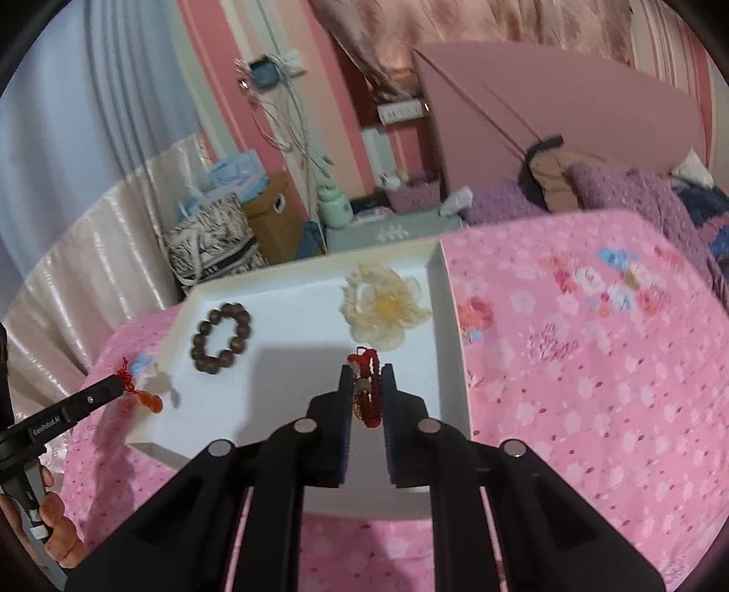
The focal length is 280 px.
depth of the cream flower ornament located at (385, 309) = 0.240 metres
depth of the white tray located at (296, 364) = 0.251 metres
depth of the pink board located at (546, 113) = 0.653 metres
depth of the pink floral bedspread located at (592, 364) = 0.161 metres
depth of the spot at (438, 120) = 0.710 metres
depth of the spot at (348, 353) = 0.246 metres
